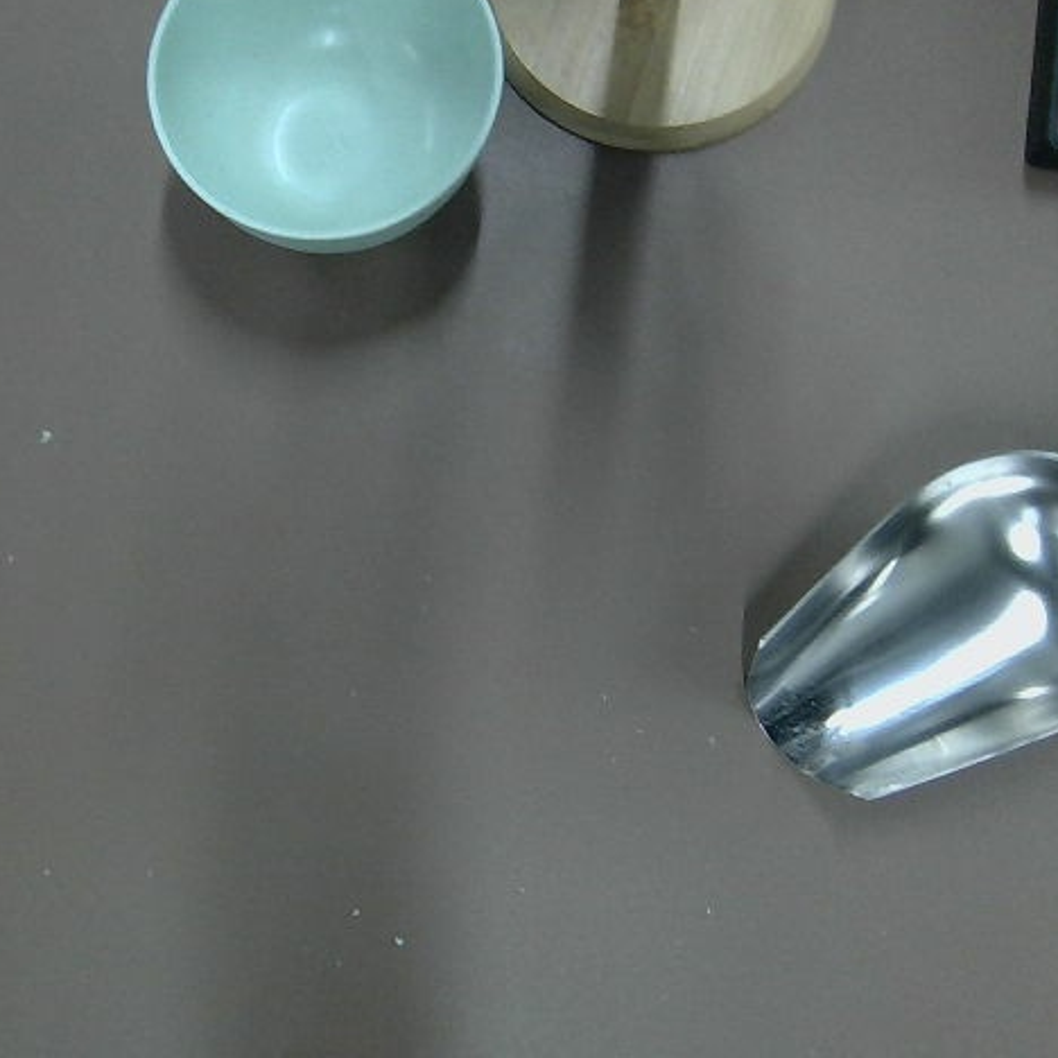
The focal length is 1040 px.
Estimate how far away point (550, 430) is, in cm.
42.5
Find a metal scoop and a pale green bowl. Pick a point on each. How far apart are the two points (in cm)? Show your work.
Metal scoop: pixel (957, 638), depth ~ 38.2 cm
Pale green bowl: pixel (324, 102), depth ~ 43.7 cm
Offset across the image ~ 32.0 cm
Depth offset = 43.7 - 38.2 = 5.5 cm
Distance = sqrt(offset across the image**2 + depth offset**2) = sqrt(32.0**2 + 5.5**2) = 32.5 cm
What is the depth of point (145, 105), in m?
0.46
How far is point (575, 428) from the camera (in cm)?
42.4
